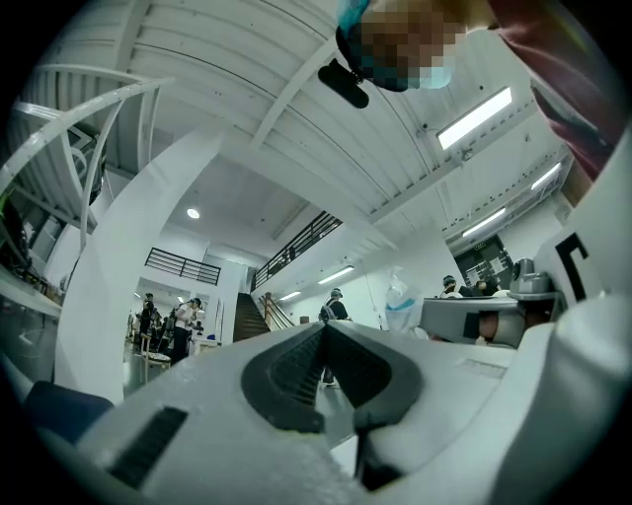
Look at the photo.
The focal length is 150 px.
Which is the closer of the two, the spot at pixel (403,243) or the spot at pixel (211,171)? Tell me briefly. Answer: Closer: the spot at pixel (403,243)
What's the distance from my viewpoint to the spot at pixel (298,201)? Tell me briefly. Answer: 5.25 m or so.
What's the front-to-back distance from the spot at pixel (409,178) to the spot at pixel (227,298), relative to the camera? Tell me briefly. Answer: Roughly 0.59 m farther from the camera.
